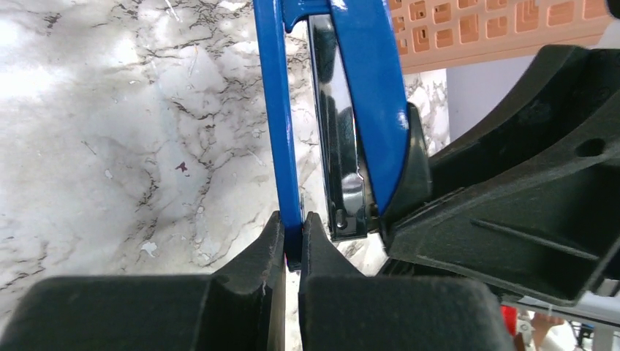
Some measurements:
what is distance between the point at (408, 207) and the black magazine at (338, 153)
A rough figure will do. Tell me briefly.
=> Just about 37 mm.
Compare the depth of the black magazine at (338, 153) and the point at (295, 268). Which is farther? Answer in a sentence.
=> It's the black magazine at (338, 153).
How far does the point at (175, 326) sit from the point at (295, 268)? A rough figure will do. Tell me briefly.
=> Straight line: 54 mm.
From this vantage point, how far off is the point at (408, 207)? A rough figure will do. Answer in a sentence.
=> It's roughly 131 mm from the lens.
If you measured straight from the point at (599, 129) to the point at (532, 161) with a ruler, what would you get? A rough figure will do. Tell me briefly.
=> About 23 mm.
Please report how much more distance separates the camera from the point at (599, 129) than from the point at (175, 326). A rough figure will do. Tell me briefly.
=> Looks like 81 mm.
